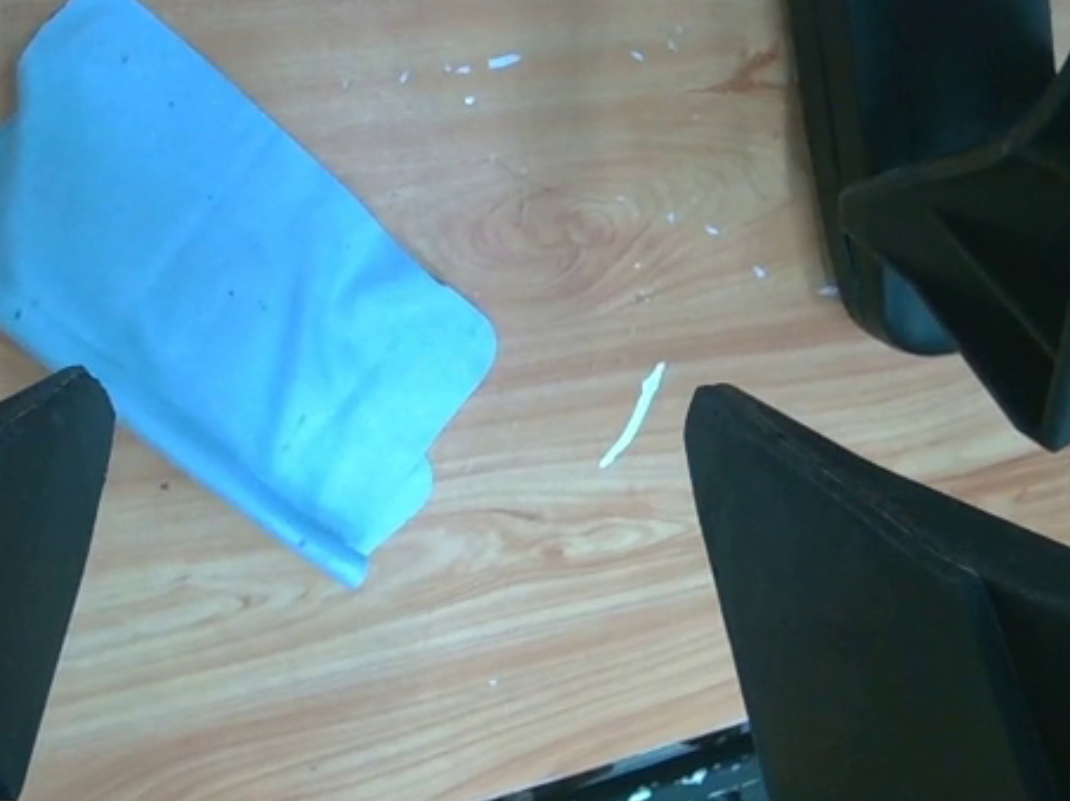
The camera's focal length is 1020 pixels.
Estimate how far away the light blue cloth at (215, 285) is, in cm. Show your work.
Physical size ≈ 13.2 cm
Endpoints: (14, 119), (425, 459)
Size in the image = √((425 - 14)² + (459 - 119)²) = 533 px
Depth = focal length · physical size / size in the image = 1020 · 13.2 / 533 = 25.3 cm
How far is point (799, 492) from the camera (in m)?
0.11
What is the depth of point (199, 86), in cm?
23.4
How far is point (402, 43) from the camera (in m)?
0.25
